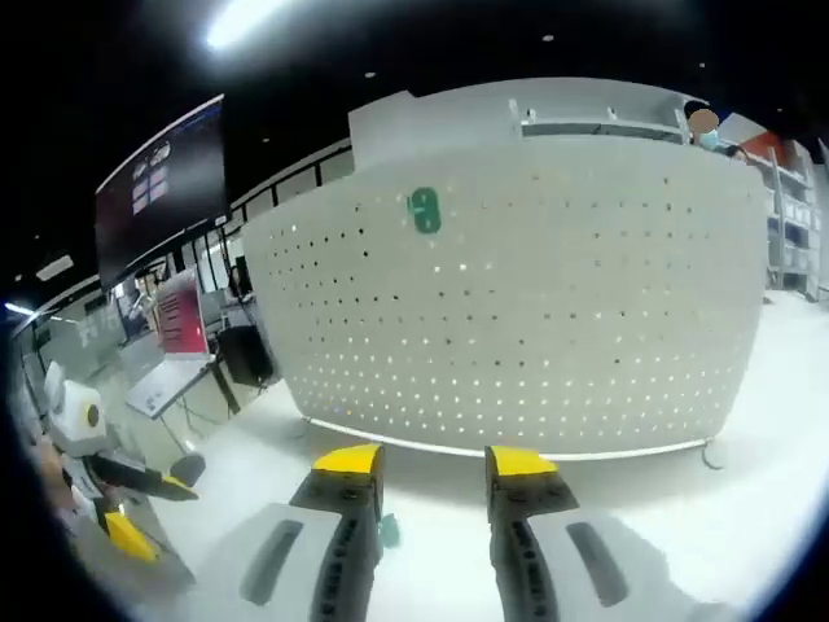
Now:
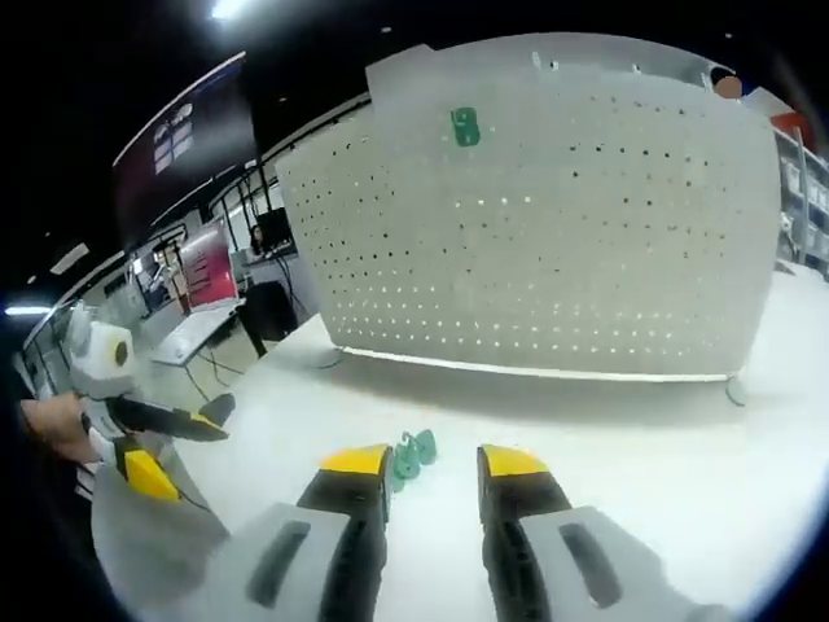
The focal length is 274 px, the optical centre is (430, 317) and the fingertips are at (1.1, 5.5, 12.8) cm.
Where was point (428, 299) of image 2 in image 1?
[399, 371]
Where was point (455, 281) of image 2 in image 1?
[425, 353]
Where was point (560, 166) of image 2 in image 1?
[530, 231]
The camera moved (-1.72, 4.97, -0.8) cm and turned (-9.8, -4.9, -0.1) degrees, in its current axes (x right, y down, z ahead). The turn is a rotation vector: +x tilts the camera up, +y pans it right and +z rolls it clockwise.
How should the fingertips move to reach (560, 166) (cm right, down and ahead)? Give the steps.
Same point in image 1: (530, 231)
Lens distortion: too large to triangulate
Depth by eye ≈ 21.4 cm
Right of the camera ≈ 12.5 cm
Down from the camera ≈ -14.7 cm
Offset = (right, down, depth) − fingertips = (12.5, -14.7, 21.4) − (1.1, 5.5, 12.8) = (11.4, -20.2, 8.6) cm
Between the fingers? no
